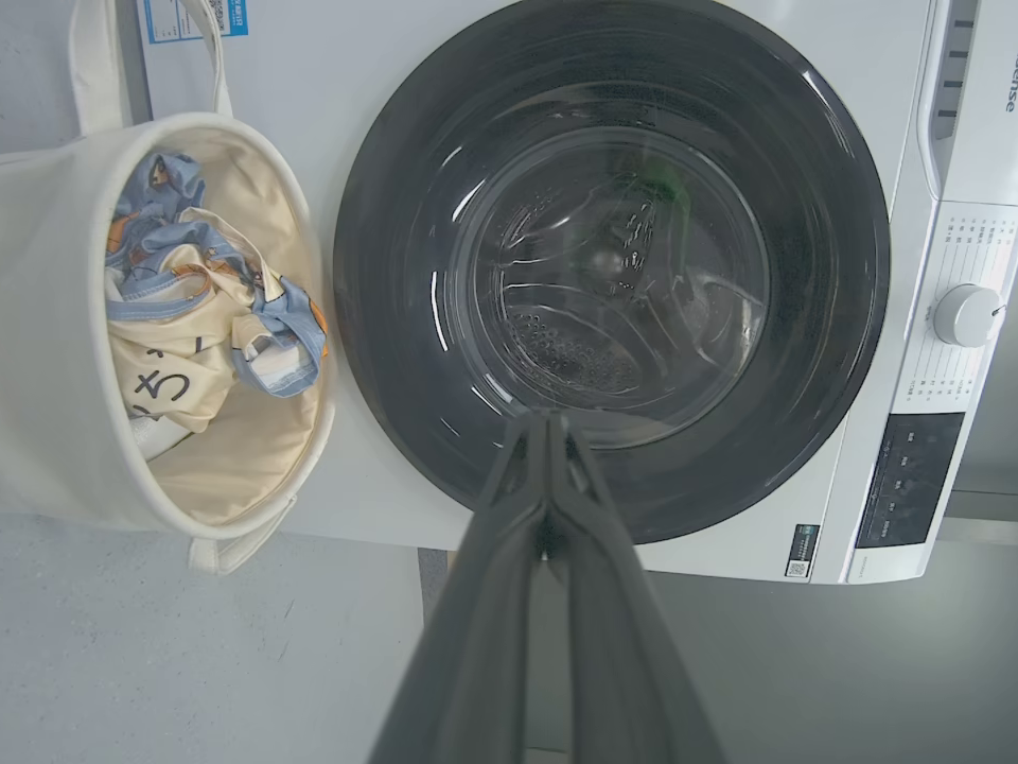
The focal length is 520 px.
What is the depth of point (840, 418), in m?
0.460
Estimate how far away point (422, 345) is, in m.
0.498
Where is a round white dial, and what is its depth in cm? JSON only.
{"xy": [964, 314], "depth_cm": 43.6}
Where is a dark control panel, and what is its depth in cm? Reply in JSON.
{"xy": [909, 476], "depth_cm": 50.0}
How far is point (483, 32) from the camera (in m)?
0.409
